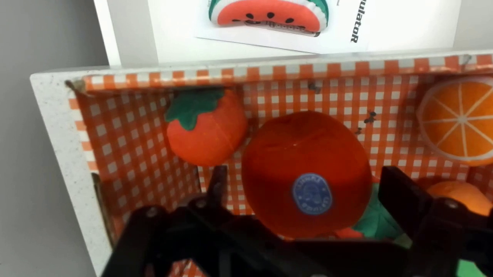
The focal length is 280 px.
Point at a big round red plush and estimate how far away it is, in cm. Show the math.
Pixel: (300, 162)
Opposite edges: (243, 187), (368, 162)
Apparent size = sqrt((368 - 243)**2 + (187 - 162)**2) = 127 px
True size ~ 7.7 cm
Distance = focal length * true size / apparent size = 280 * 7.7 / 127 = 17.0 cm
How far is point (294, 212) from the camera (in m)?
0.157
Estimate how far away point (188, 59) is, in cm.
37.6
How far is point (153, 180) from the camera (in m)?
0.182
